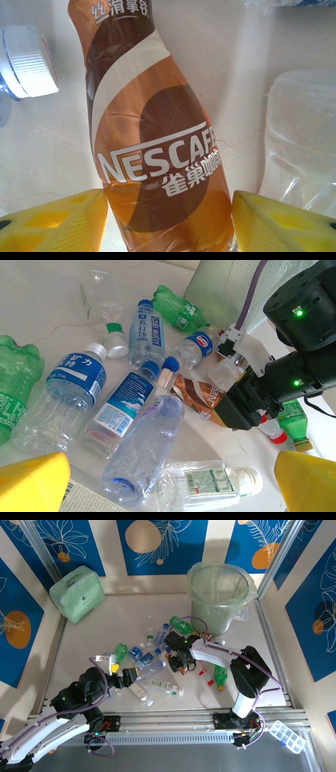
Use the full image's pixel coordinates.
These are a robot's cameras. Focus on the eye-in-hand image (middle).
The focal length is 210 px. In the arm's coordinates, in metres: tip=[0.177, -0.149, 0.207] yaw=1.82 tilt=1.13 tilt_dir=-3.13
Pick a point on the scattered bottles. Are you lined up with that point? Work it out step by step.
Scattered bottles: at (73, 391)
Where the gripper would land, going straight down: (106, 499)
Offset right in the image ≈ -0.055 m
Offset up in the image ≈ 0.108 m
Image right, in the arm's axes = (cos(yaw), sin(yaw)) = (cos(1.82), sin(1.82)) = (-0.247, 0.969)
Image up, in the arm's axes = (-sin(yaw), cos(yaw)) = (-0.969, -0.247)
Move = offset right × image right + offset up × image up = -0.055 × (-0.247, 0.969) + 0.108 × (-0.969, -0.247) = (-0.091, -0.080) m
New position = tip + move = (0.177, -0.149) + (-0.091, -0.080) = (0.086, -0.229) m
Distance to move = √((-0.091)² + (-0.080)²) = 0.121 m
Lined up (within 0.02 m)? 0.121 ≥ 0.02, so no
